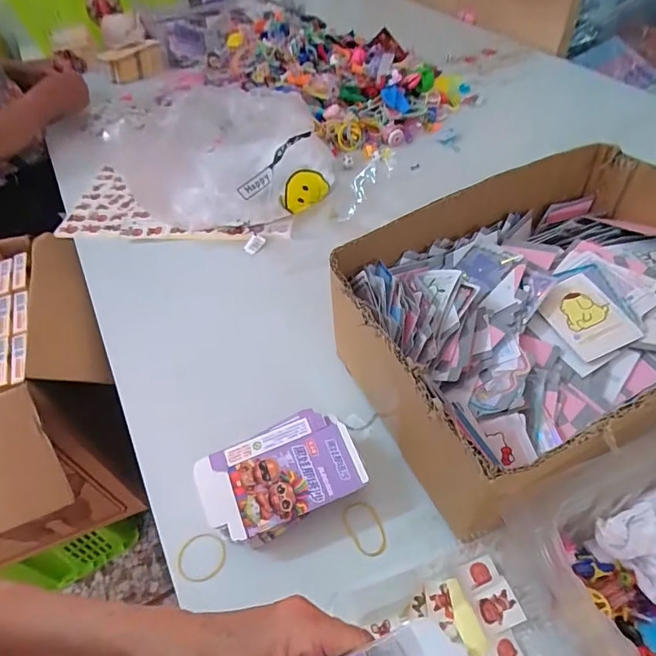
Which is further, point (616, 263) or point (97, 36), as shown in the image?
point (97, 36)

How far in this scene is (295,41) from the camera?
98.8 centimetres

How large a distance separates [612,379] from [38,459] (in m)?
0.700

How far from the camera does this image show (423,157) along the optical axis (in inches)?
33.16

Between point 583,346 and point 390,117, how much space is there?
65.3cm

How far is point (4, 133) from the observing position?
2.446 ft

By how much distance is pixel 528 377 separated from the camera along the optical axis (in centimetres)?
42.6

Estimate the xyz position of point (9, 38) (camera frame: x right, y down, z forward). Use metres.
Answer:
(-0.850, -0.772, 1.214)

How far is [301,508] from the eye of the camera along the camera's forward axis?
0.414 meters

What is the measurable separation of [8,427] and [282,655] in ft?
1.733

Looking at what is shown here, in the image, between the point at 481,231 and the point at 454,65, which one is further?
the point at 454,65

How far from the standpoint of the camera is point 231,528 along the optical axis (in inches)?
16.05

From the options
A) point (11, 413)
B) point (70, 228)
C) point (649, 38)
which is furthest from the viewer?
point (649, 38)

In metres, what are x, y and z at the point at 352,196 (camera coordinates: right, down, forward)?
(0.041, -0.221, 0.763)

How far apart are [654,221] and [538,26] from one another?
0.917 metres

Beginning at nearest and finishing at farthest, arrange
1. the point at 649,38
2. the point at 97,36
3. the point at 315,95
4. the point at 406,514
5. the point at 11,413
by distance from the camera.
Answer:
the point at 406,514 < the point at 11,413 < the point at 315,95 < the point at 97,36 < the point at 649,38

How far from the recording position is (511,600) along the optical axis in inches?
14.94

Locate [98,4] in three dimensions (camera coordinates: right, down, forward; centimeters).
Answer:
(-55.6, -78.4, 110.1)

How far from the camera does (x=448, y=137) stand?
0.873m

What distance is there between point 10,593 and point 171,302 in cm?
46.8

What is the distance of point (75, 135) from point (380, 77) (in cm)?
64.2

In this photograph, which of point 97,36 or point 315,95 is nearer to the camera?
point 315,95

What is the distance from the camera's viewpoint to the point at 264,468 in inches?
16.99
